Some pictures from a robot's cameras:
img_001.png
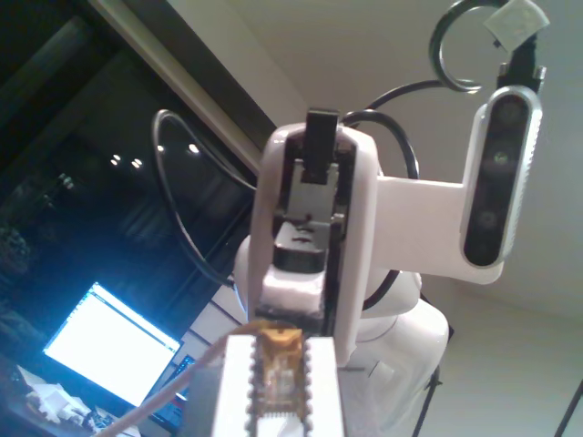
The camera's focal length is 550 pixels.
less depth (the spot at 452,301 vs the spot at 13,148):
The spot at 13,148
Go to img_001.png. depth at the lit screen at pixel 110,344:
1.99 m
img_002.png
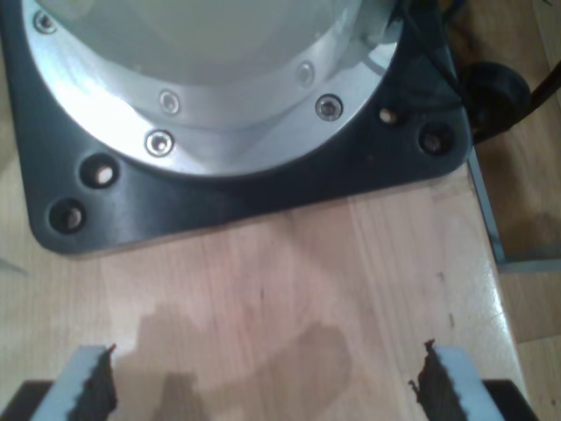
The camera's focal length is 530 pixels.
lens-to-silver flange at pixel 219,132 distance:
0.16 m
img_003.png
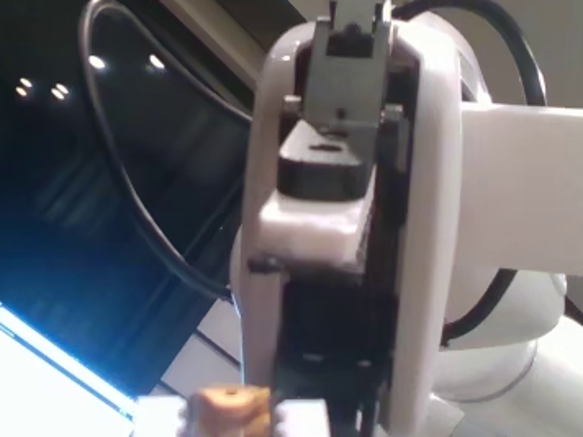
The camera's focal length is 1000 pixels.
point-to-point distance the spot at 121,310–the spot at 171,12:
0.77 m
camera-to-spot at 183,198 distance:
2.63 m
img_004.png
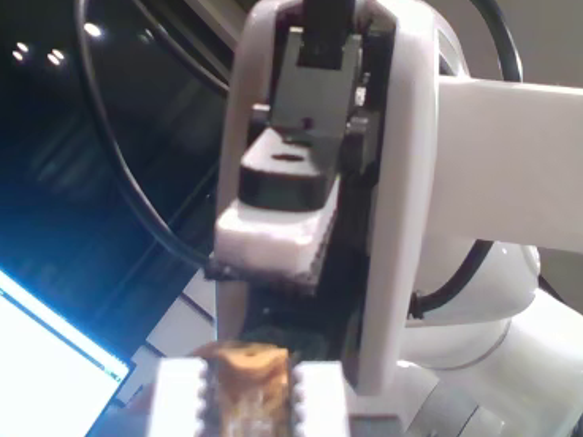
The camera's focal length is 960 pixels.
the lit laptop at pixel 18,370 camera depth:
2.05 m
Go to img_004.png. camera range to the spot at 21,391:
2.06 m
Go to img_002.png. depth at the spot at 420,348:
0.17 m
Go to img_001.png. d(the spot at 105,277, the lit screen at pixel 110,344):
0.45 m
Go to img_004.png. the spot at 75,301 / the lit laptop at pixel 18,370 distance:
0.46 m
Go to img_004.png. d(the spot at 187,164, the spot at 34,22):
0.62 m
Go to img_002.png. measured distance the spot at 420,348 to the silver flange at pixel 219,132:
0.09 m
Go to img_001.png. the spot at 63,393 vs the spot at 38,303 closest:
The spot at 63,393
